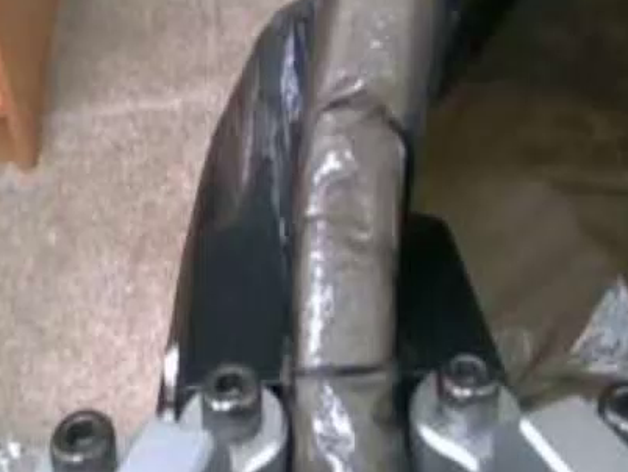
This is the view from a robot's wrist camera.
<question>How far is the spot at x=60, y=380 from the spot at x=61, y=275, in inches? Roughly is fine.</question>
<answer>4 in.</answer>
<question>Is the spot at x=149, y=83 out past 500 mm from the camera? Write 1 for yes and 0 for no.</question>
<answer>1</answer>
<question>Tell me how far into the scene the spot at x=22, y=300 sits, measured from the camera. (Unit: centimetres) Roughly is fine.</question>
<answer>71 cm.</answer>
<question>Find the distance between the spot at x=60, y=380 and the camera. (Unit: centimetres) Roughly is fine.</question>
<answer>66 cm.</answer>
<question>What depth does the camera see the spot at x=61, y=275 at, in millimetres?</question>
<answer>719 mm.</answer>
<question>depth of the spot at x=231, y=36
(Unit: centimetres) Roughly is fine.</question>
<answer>88 cm.</answer>
